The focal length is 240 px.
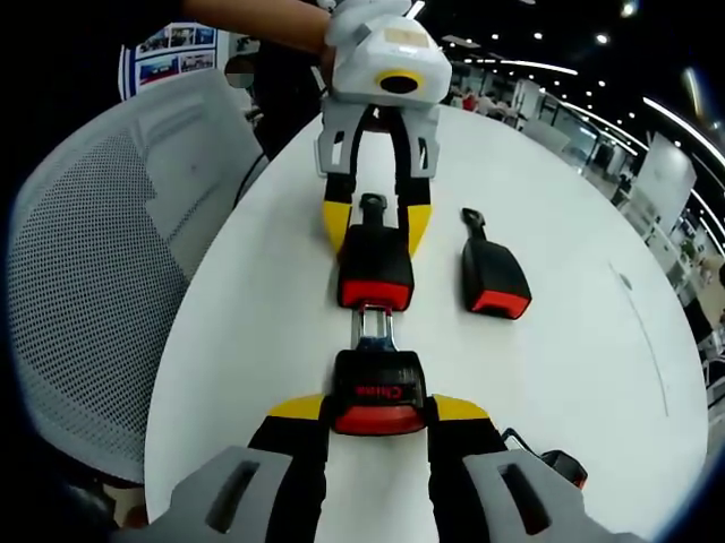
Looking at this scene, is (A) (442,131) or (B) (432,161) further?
(A) (442,131)

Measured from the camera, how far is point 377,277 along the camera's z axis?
0.16m

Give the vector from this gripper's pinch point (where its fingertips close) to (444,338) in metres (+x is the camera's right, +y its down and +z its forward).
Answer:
(0.050, -0.019, 0.040)

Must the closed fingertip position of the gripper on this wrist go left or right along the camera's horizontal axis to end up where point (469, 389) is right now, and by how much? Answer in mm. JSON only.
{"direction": "right", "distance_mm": 63}

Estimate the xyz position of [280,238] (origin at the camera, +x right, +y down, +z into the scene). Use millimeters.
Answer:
(-86, -40, 217)

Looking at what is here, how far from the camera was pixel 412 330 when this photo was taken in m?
0.17

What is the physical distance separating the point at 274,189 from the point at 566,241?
17.37 inches

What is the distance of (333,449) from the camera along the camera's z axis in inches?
4.36

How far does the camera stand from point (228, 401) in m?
0.12

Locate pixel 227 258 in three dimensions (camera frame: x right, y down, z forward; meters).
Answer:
(-0.133, -0.020, 0.195)

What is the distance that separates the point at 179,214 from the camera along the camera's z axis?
28.4cm

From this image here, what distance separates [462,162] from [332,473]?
1.681 feet

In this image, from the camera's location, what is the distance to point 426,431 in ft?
0.40

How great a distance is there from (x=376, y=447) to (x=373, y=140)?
0.50 metres

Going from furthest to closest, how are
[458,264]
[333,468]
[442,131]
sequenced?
[442,131], [458,264], [333,468]

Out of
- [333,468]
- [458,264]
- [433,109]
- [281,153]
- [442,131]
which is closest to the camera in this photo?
[333,468]

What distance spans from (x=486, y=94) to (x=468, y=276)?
5.71 meters

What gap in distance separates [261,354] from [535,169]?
30.47 inches

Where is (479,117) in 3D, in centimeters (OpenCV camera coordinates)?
(68.5, -102.0, 113.1)

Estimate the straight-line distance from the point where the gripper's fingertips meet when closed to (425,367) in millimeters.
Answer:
41

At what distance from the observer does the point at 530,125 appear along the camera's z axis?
3.646ft

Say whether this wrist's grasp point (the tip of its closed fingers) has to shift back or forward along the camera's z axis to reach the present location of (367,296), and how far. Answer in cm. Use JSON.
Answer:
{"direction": "forward", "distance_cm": 3.7}

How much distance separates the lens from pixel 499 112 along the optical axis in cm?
360.7

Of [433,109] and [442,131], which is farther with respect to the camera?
[442,131]

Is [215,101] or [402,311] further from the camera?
[215,101]

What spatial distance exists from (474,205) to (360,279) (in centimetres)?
23.3

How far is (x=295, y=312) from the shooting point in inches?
6.60
